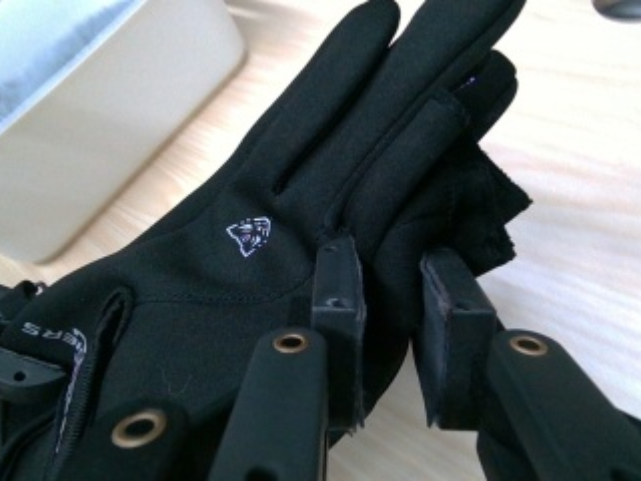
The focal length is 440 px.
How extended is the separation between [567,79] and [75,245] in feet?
1.203

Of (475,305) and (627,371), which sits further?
(627,371)

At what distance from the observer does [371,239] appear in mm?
94

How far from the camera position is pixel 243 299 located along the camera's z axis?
10.7cm

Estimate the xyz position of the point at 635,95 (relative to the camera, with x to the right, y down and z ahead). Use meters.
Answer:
(0.175, -0.081, 0.232)

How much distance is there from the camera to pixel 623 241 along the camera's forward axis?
199 millimetres

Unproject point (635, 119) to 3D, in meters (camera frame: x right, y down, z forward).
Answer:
(0.170, -0.065, 0.226)

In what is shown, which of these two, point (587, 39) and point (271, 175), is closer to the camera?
point (271, 175)

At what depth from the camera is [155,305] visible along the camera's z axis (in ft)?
0.367

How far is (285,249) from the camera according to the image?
111 mm

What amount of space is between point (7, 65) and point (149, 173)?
0.659 ft

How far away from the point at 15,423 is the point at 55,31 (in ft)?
1.401

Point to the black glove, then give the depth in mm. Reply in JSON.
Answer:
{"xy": [315, 191], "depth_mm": 107}

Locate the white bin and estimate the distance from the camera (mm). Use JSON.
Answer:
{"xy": [67, 121], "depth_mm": 295}

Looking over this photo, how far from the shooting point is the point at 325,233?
10.1 cm

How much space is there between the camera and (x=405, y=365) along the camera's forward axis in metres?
0.209

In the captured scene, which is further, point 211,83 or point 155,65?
point 211,83

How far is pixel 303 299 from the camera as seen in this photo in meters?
0.099

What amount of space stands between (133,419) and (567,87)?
284mm
